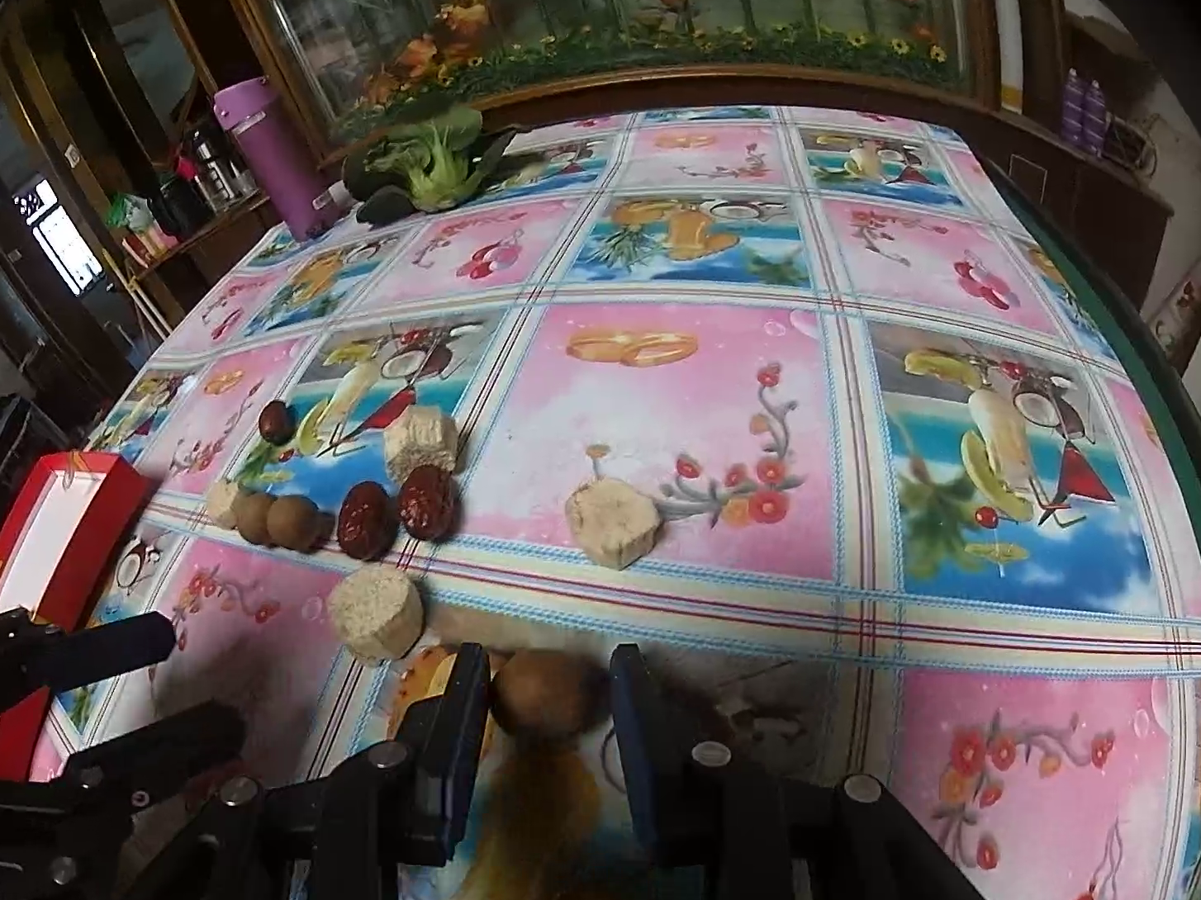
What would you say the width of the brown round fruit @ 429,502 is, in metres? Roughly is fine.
0.02 meters

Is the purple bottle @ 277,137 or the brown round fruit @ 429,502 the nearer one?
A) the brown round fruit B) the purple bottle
A) the brown round fruit

